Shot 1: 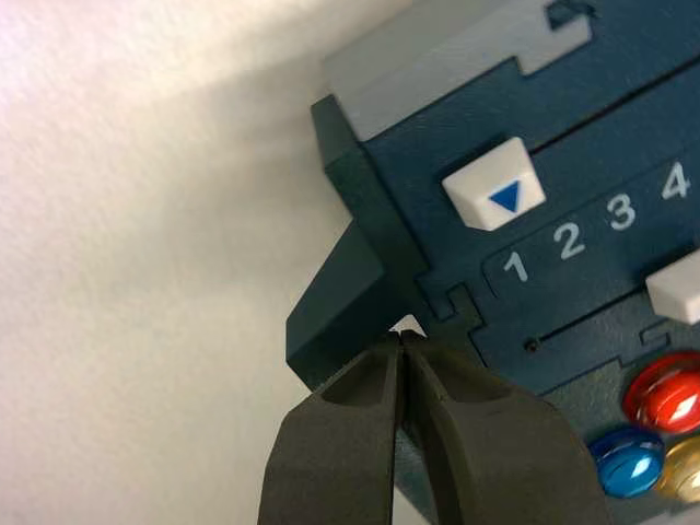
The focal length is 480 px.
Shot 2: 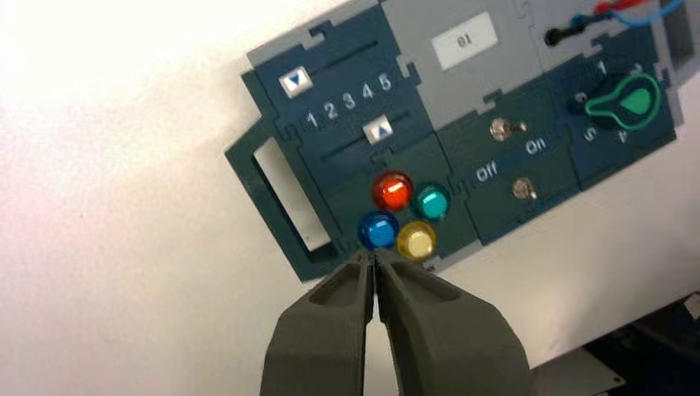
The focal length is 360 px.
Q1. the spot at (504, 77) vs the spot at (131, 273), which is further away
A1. The spot at (131, 273), I'd say.

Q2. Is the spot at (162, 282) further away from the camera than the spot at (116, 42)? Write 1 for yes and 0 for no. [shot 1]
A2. 1

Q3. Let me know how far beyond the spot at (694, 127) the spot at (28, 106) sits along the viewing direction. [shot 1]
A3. Roughly 5.9 centimetres.

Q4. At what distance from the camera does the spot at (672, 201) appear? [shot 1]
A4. 11.5 centimetres or so.

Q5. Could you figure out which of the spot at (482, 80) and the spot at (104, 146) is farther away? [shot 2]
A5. The spot at (104, 146) is farther.

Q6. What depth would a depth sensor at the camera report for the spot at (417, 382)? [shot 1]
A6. I'd estimate 11.1 centimetres.

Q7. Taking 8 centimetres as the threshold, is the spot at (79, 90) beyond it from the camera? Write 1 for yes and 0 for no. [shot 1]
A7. 1

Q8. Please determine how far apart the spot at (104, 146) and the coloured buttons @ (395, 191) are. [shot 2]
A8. Roughly 26.2 centimetres in a straight line.

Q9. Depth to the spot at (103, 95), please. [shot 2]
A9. The spot at (103, 95) sits about 31.0 centimetres away.

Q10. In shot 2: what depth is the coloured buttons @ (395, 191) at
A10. That's 27.2 centimetres.

